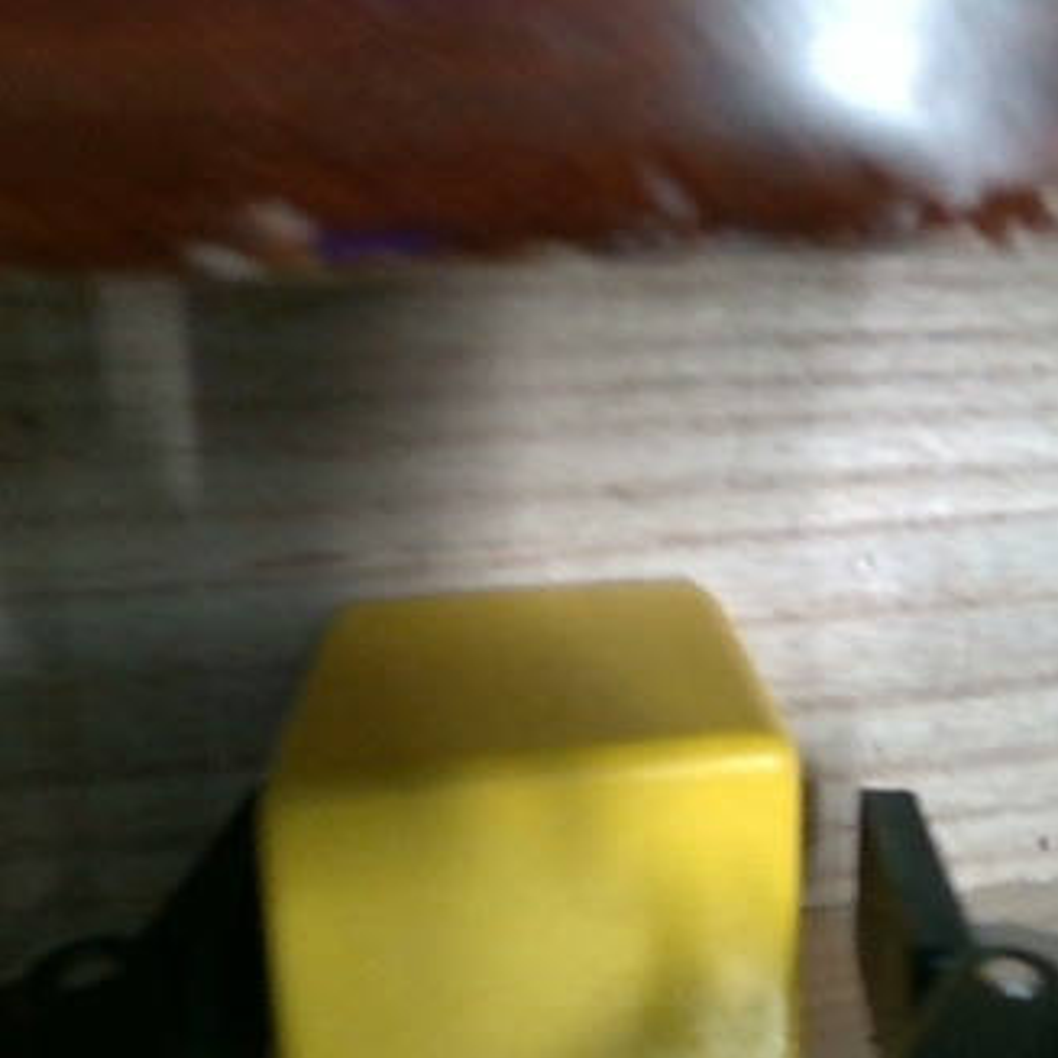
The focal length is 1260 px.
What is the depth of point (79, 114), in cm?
6.7
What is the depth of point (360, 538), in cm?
16.0
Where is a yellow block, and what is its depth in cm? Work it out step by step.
Pixel: (529, 820)
Endpoints: (263, 871), (797, 871)
Size in pixels = 797 − 263 = 534 px
Physical size ≈ 5.1 cm
Distance from the camera = focal length × physical size / size in pixels = 1260 × 5.1 / 534 = 12.0 cm
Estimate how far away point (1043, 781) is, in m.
0.18
